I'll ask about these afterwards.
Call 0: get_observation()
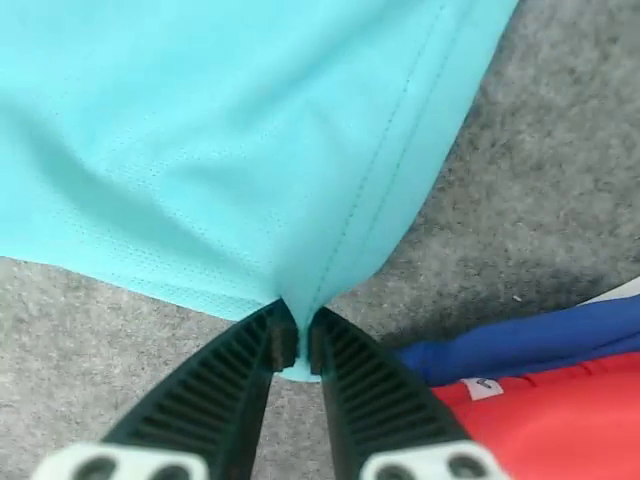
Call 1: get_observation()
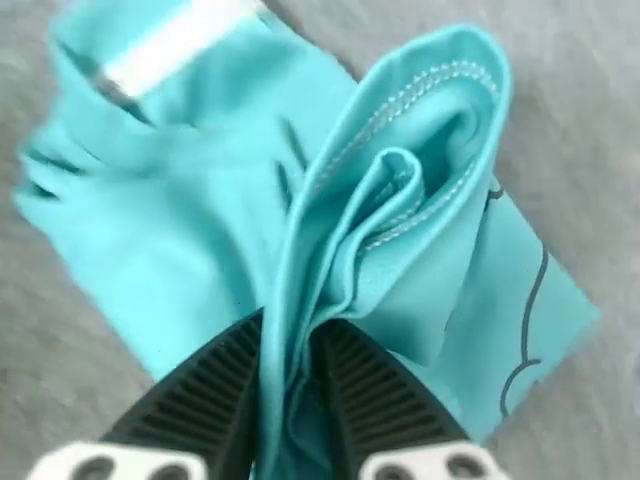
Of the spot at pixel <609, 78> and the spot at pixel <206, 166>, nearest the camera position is the spot at pixel <206, 166>.
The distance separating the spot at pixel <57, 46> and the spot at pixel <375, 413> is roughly 13.2 cm.
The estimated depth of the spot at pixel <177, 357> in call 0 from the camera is 17.9 cm.
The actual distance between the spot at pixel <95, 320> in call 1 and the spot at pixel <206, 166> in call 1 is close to 7.6 cm.
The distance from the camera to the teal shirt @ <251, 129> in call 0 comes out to 13.5 cm.
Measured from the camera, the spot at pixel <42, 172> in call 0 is 13.9 cm away.
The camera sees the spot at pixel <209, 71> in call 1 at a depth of 13.8 cm.
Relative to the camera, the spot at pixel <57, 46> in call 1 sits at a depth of 13.0 cm.
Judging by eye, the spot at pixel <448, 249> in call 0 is 15.7 cm from the camera.
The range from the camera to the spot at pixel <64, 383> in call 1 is 16.8 cm.
